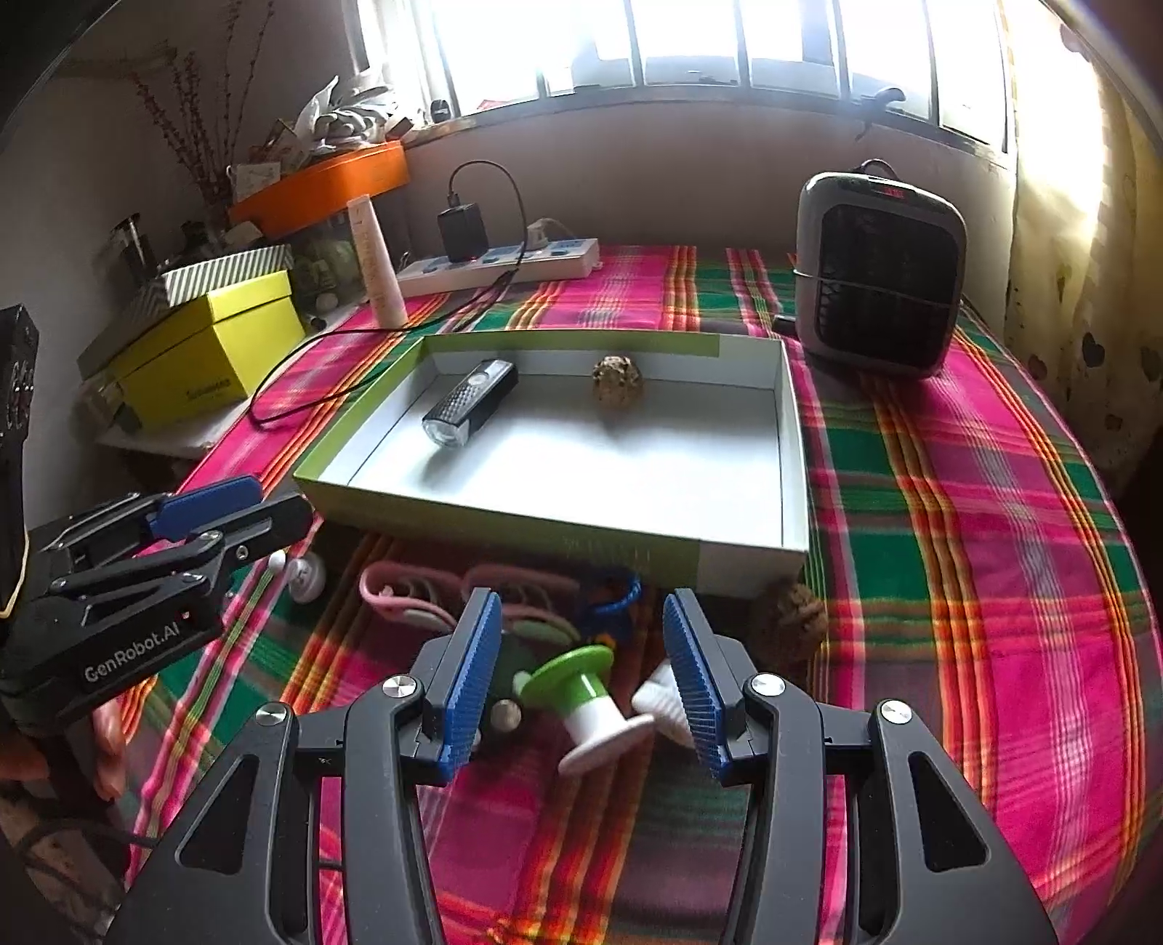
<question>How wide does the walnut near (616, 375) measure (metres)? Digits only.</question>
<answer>0.028</answer>
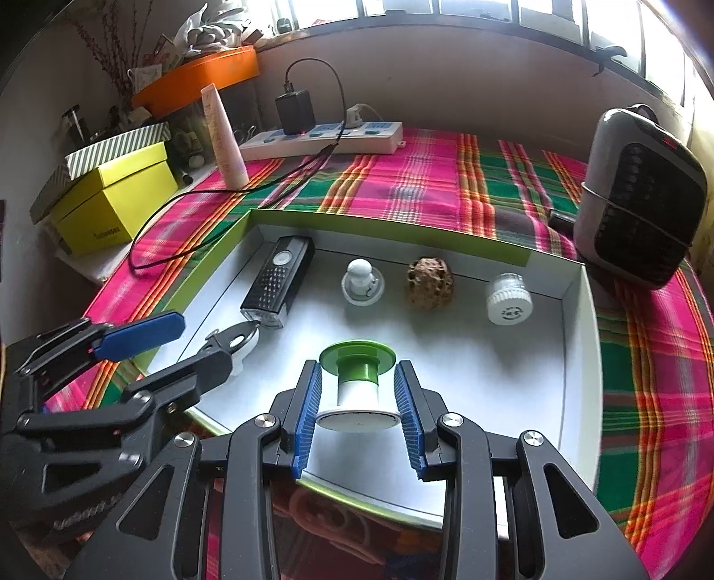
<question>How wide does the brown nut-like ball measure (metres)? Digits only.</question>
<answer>0.026</answer>
